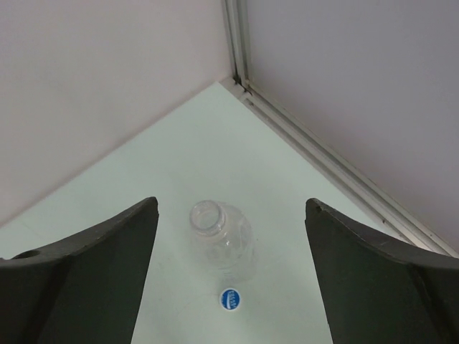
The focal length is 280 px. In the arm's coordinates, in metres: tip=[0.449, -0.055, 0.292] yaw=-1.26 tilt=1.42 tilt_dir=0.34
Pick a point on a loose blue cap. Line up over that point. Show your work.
Loose blue cap: at (230, 299)
Where the gripper would land: (265, 284)
Error right in the picture: about -0.045 m
Error up in the picture: about -0.019 m
Picture right, in the arm's axes = (cos(yaw), sin(yaw)) = (cos(-1.26), sin(-1.26)) = (0.306, -0.952)
Picture up, in the arm's axes = (-sin(yaw), cos(yaw)) = (0.952, 0.306)
Move = error right * picture right + error up * picture up = -0.045 * (0.306, -0.952) + (-0.019) * (0.952, 0.306) = (-0.032, 0.037) m
New position = tip + move = (0.449, -0.055) + (-0.032, 0.037) = (0.417, -0.018) m
Length of the move = sqrt((-0.032)^2 + 0.037^2) = 0.049 m
Already lined up (within 0.02 m)? 0.049 >= 0.02, so no
